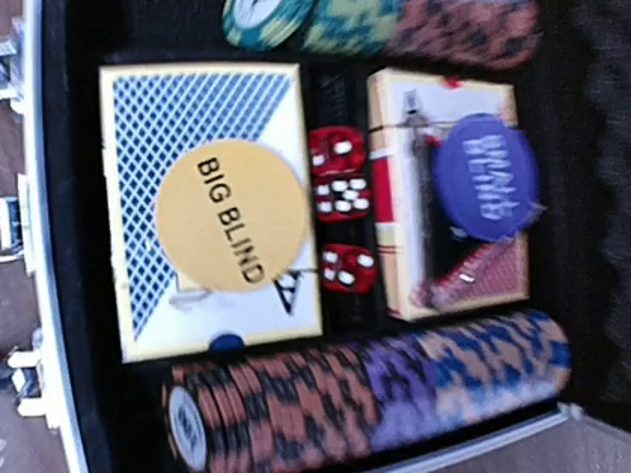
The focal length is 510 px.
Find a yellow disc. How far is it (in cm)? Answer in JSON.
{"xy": [229, 205], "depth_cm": 15.1}
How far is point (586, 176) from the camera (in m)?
0.176
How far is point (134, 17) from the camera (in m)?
0.161
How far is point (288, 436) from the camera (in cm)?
14.7
